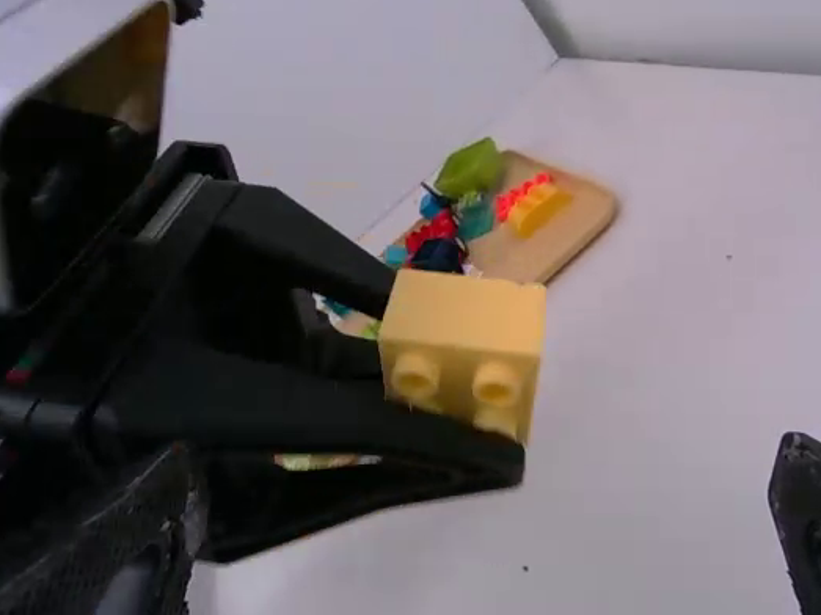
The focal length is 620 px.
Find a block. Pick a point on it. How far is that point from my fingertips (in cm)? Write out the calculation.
Where the fingertips would meet: at (489, 471), depth ~ 9.5 cm
Block: at (460, 339), depth ~ 12.0 cm
Ahead = object depth - fingertip depth = 12.0 - 9.5 = 2.5 cm
Right of the fingertips ~ -0.5 cm
Down from the fingertips ~ -1.7 cm
Distance = sqrt(ahead**2 + right**2 + down**2) = sqrt(2.5**2 + (-0.5)**2 + (-1.7)**2) = 3.1 cm
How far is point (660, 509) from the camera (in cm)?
30.8
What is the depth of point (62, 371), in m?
0.11
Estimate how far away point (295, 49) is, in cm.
72.8
